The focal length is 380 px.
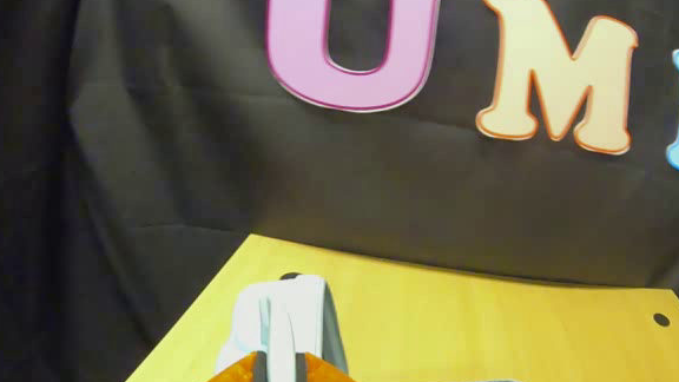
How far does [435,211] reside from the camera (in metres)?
0.667

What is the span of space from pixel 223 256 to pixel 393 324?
1.324 ft

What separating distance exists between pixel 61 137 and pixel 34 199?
145 mm

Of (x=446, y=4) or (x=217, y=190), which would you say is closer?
(x=446, y=4)

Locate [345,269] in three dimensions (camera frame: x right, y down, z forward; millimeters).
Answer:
(14, 167, 695)

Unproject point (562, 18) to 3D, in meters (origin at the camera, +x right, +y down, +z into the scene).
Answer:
(0.383, -0.320, 0.484)

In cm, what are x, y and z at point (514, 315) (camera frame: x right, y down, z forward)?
(32.9, 25.2, 60.7)

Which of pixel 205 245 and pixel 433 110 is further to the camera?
pixel 205 245

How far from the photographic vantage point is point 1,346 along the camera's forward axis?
0.404 m

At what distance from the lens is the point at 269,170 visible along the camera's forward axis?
2.205ft

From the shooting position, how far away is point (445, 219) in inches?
26.44

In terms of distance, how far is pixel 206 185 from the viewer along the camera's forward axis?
0.704 meters

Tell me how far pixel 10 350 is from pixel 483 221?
3.023 ft

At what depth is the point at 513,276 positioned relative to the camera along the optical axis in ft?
2.333

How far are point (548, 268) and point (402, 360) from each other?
0.411m

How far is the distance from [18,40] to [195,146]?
40.5 centimetres

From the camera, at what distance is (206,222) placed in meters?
0.746

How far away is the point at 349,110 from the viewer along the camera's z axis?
0.601m

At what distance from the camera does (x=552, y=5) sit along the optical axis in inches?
18.78

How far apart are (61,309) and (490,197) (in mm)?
875

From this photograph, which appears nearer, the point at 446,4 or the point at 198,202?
the point at 446,4
